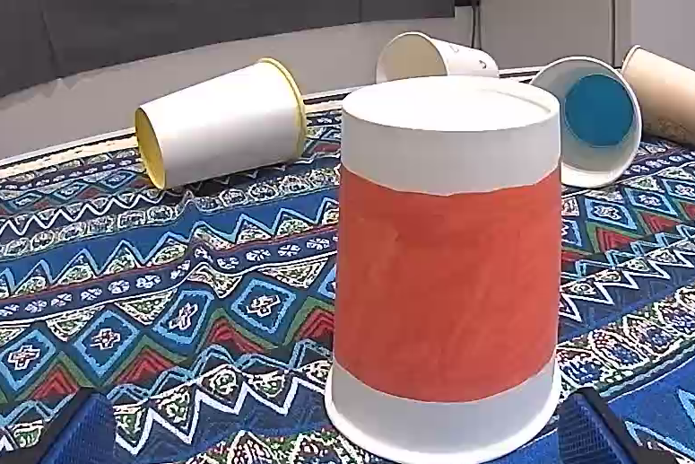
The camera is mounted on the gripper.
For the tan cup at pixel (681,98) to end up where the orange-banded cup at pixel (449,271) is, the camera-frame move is 8.9 inches left, 4.2 inches down and 8.4 inches back.
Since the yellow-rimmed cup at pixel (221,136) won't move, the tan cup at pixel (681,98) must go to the left in the image to meet it.
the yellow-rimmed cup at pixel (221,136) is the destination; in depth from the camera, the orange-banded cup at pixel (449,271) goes farther
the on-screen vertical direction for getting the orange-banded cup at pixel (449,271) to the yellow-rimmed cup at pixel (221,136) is up
